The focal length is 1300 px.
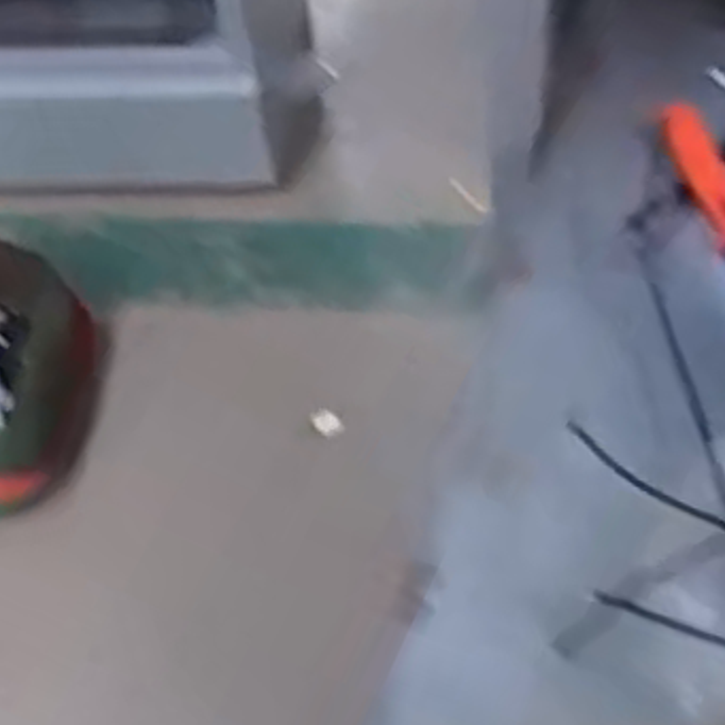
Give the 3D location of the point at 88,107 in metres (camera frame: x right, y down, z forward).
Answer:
(-0.349, -0.325, 1.648)

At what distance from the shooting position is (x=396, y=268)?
154.1 centimetres

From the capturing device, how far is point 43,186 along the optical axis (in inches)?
66.00

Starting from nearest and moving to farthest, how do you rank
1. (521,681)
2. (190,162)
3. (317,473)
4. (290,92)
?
(521,681) → (317,473) → (190,162) → (290,92)

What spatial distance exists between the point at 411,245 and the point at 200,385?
29.5cm

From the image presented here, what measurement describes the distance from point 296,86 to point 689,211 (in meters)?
1.330

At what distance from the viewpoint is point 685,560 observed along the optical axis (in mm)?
448

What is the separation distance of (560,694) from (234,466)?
1.040m

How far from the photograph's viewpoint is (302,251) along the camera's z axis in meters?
1.574

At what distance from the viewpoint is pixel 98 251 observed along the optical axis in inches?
64.02

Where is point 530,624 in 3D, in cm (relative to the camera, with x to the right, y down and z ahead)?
(6.2, 9.7, 48.6)

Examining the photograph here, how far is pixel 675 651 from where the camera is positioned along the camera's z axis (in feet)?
1.478

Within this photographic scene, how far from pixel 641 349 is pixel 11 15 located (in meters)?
1.321

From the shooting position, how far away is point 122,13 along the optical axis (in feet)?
5.340

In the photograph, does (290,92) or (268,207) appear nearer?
(268,207)

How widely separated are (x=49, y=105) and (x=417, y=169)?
0.493m

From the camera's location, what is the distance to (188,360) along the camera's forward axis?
1.498 metres

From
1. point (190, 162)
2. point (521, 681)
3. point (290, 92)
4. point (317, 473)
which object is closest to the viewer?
point (521, 681)

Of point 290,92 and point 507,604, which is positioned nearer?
point 507,604

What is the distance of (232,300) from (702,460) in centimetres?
111.9

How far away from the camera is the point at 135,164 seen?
165.6 centimetres

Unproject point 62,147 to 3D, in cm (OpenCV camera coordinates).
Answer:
(-38.4, -27.6, 166.5)

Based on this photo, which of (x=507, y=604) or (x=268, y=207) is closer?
(x=507, y=604)
